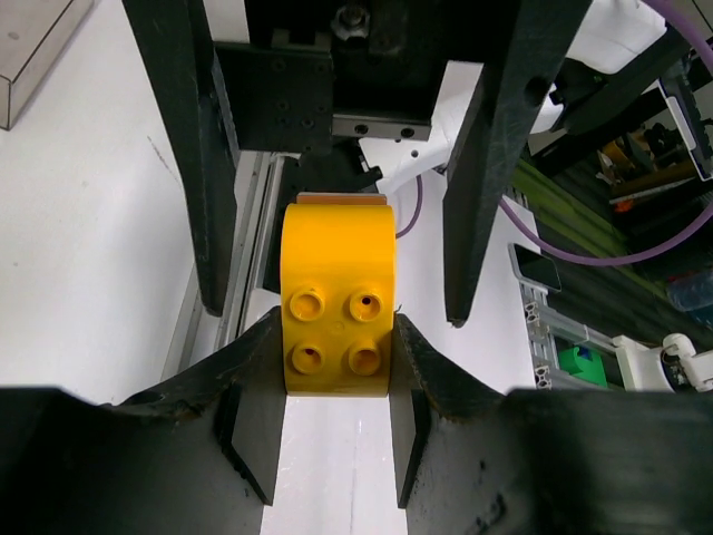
Q1. What is the true 3D distance from the spot at 45,29 to the spot at 119,263 (meters)? Leave out the unit.
A1. 0.275

Q2. When you look at this picture and think about how far things are from the camera, which would you say is nearer, the spot at 37,338 or the spot at 45,29?
A2. spot at 37,338

Q3. Quick one: the spot at 445,116 or the spot at 614,282, which is farther out from the camera?
A3. spot at 614,282

Q4. I'd like the distance from the camera to the spot at 119,263. (Unit: meters) Leave out the unit.
A4. 0.407

Q5. Is the spot at 624,155 or the spot at 351,167 the nearer one?
A5. spot at 351,167

Q6. Find the real distance, not the image one, between the spot at 37,338 and the spot at 624,155. (Unit: meters) Leave out the unit.
A6. 4.920

Q7. How long would a straight line from the spot at 614,282 to the spot at 445,116 be (meters)? Leave out the unit.
A7. 3.481

